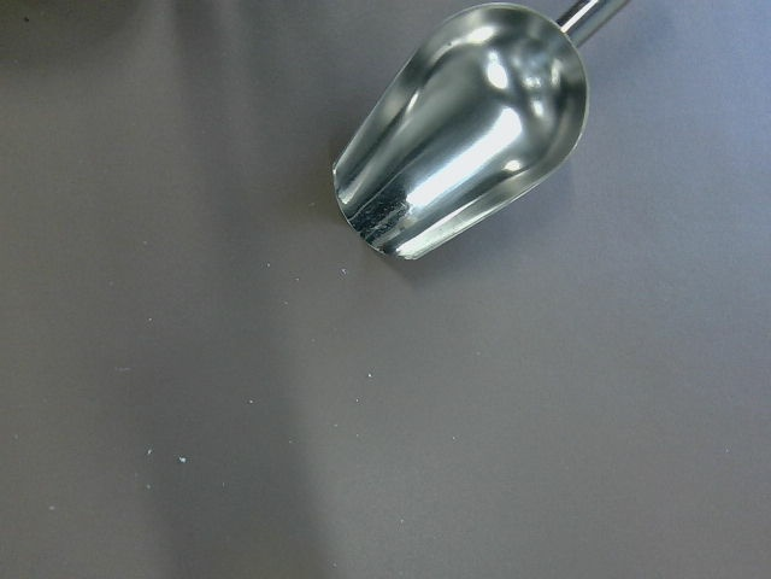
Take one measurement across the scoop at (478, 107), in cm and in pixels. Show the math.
Actual span ~ 9.6 cm
Endpoints: (413, 55), (554, 168)
Apparent span = sqrt((554 - 413)**2 + (168 - 55)**2) = 181 px
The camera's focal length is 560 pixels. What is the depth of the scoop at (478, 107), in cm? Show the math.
Depth = focal length * actual span / apparent span = 560 * 9.6 / 181 = 29.7 cm
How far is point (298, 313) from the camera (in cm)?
32.6
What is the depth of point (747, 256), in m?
0.335
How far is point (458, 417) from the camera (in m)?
0.328
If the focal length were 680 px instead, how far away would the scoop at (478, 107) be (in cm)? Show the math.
Depth = focal length * actual span / apparent span = 680 * 9.6 / 181 = 36.1 cm
